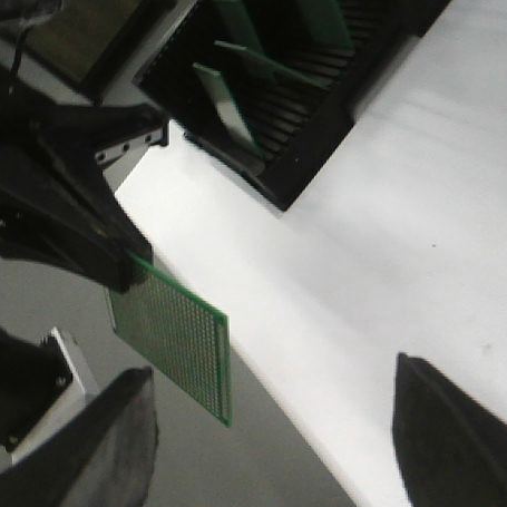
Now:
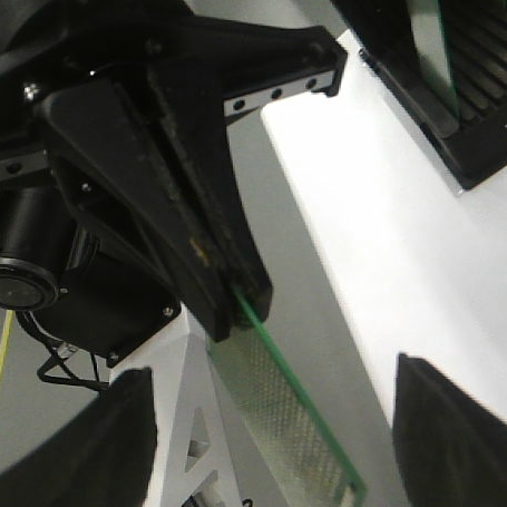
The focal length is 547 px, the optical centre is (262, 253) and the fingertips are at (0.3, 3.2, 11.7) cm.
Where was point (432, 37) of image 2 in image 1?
[230, 108]
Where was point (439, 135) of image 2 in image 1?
[253, 175]
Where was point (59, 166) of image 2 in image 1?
out of view
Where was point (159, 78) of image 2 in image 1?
[47, 138]
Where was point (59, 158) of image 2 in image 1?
out of view
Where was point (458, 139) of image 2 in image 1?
[267, 175]
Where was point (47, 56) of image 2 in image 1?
out of view
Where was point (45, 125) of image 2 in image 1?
out of view
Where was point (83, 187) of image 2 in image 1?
[0, 224]
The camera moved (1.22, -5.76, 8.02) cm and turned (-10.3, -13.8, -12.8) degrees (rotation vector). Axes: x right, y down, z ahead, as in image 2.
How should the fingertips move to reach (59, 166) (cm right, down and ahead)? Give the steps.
Same point in image 1: out of view, so can't triangulate
Depth ~ 16.1 cm
Right of the camera = (x - centre x) * depth / focal length = (59 - 262) * 16.1 / 547 = -6.0 cm
Down from the camera = (y - centre y) * depth / focal length = (166 - 253) * 16.1 / 547 = -2.6 cm
From the fingertips = (right, down, depth) - fingertips = (-6.0, -2.6, 16.1) - (0.3, 3.2, 11.7) = (-6.3, -5.8, 4.4) cm
Would the fingertips close on that exact spot? no
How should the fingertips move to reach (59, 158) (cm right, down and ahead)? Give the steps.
Same point in image 1: out of view, so can't triangulate
Depth ~ 15.8 cm
Right of the camera = (x - centre x) * depth / focal length = (59 - 262) * 15.8 / 547 = -5.9 cm
Down from the camera = (y - centre y) * depth / focal length = (158 - 253) * 15.8 / 547 = -2.7 cm
From the fingertips = (right, down, depth) - fingertips = (-5.9, -2.7, 15.8) - (0.3, 3.2, 11.7) = (-6.2, -5.9, 4.1) cm
Would the fingertips close on that exact spot? no
